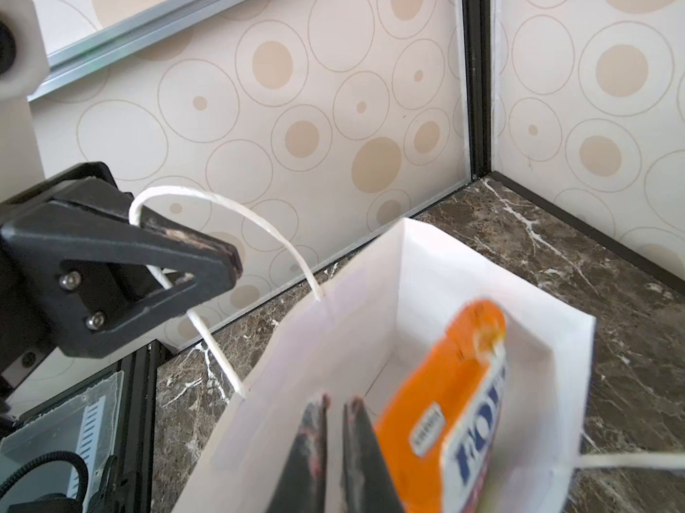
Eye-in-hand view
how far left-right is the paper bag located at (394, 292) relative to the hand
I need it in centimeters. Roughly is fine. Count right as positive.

+5

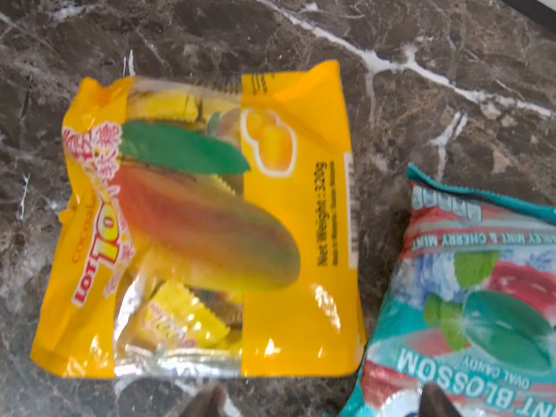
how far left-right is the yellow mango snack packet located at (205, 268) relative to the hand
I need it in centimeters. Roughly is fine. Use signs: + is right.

-4

